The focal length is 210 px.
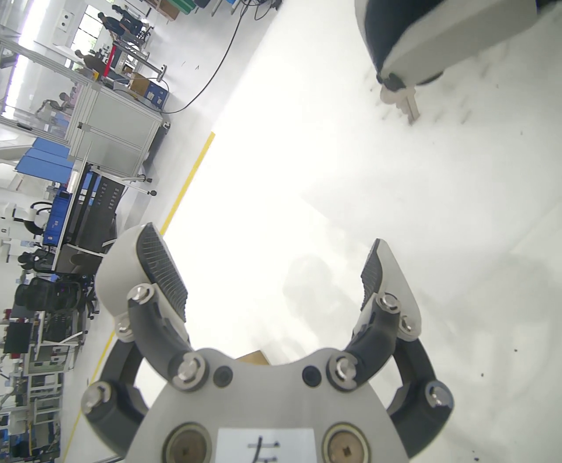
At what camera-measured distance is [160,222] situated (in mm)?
2299

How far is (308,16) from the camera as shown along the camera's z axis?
0.823ft

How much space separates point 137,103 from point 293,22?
3.07 meters

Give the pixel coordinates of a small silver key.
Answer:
[399,100]

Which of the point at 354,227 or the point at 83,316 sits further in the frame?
the point at 83,316

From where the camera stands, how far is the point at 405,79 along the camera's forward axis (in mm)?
84

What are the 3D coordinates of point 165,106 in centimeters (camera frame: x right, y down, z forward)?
(-162.0, -188.2, 306.4)

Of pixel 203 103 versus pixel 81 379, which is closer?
pixel 203 103

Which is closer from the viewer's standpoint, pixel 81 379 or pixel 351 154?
pixel 351 154

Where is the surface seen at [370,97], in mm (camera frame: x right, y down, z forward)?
(86, -118, 179)

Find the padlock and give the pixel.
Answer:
[252, 358]

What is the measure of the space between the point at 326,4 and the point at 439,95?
20.6cm

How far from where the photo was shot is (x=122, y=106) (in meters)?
2.34

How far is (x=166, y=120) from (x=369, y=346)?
11.533 feet

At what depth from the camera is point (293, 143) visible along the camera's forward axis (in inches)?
8.94

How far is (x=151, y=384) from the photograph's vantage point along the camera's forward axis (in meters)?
0.33

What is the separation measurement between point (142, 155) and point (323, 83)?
324.2 centimetres

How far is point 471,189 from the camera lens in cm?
12.5

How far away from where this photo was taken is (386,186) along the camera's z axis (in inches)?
6.24
